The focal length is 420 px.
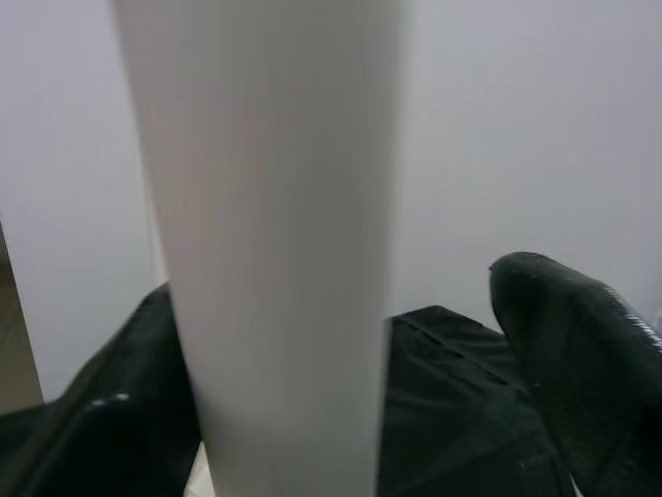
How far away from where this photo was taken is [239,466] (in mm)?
66

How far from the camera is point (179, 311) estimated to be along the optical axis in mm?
64

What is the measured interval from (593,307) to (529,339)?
16mm

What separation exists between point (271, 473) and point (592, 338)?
0.053 m

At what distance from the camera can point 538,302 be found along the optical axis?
77 mm

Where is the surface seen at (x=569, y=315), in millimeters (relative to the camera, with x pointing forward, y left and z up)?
(68, -38, -11)

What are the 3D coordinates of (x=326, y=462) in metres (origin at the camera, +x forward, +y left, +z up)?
(0.066, 0.001, -0.034)

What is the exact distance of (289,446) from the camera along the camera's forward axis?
0.207 ft

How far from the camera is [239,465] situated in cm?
6.6

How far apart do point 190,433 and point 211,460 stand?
0.013 metres

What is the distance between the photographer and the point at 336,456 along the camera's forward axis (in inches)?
2.62

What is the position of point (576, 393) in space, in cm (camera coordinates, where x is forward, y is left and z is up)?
(6.6, -3.8, -2.3)

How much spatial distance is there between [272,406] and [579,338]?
1.90 inches

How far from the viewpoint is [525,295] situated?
81 millimetres

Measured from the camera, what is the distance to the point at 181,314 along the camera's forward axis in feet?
0.211

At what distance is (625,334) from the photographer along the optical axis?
2.37 inches
